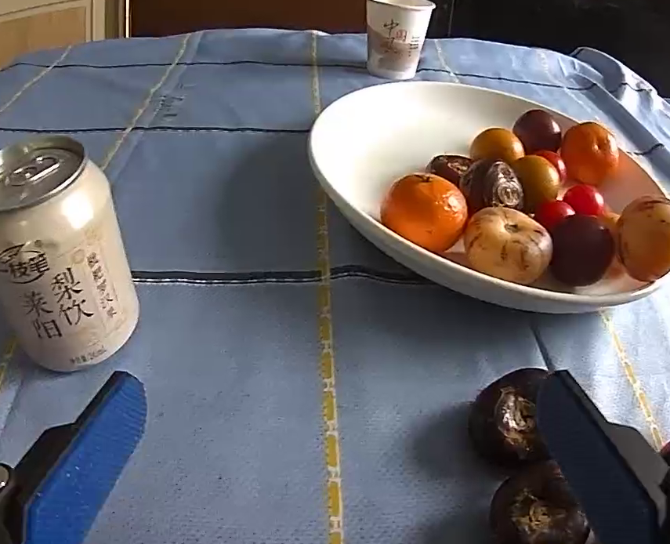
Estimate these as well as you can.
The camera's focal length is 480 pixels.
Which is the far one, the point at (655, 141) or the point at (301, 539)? The point at (655, 141), I'd say.
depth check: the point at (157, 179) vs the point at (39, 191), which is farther The point at (157, 179) is further.
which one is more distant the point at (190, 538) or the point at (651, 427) The point at (651, 427).
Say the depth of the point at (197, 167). About 324 millimetres.
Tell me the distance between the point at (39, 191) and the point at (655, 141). They're about 529 millimetres apart.
